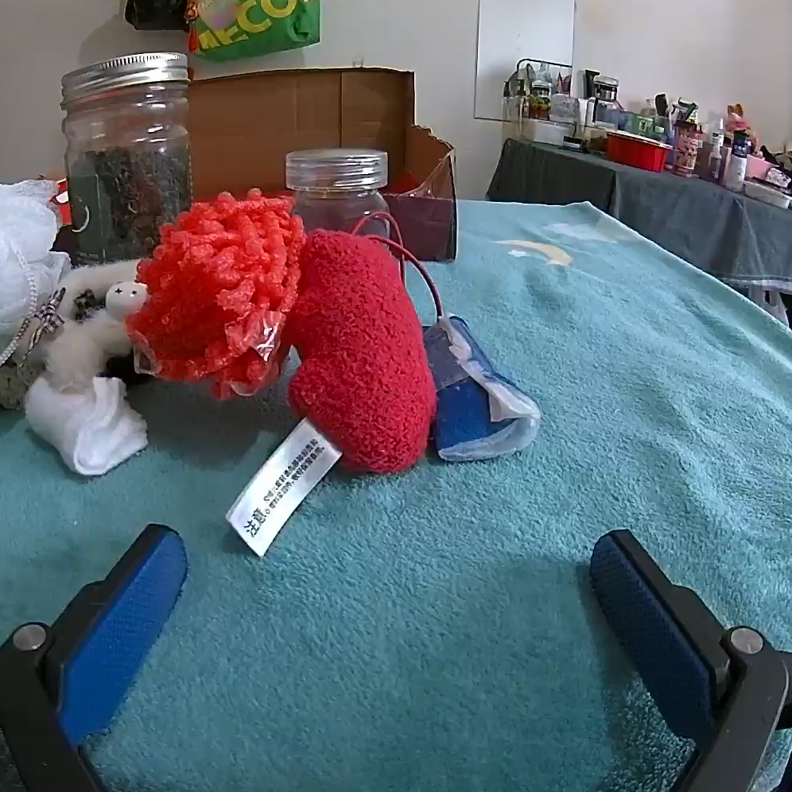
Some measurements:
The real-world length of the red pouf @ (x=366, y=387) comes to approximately 2.6 in.
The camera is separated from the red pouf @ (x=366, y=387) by 4.9 in.
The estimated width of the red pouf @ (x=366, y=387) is 1.4 in.
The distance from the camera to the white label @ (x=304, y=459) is 4.8 in.
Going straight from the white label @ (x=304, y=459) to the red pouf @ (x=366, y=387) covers 0.9 in.
